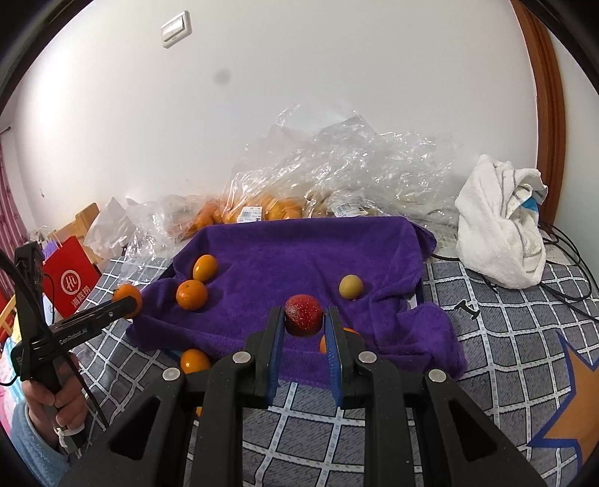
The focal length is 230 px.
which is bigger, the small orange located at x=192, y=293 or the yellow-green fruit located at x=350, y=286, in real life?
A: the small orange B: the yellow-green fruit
A
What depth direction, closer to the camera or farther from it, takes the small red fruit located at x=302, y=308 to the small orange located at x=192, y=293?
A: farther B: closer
A
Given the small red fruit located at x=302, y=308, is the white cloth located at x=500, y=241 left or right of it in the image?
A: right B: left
A
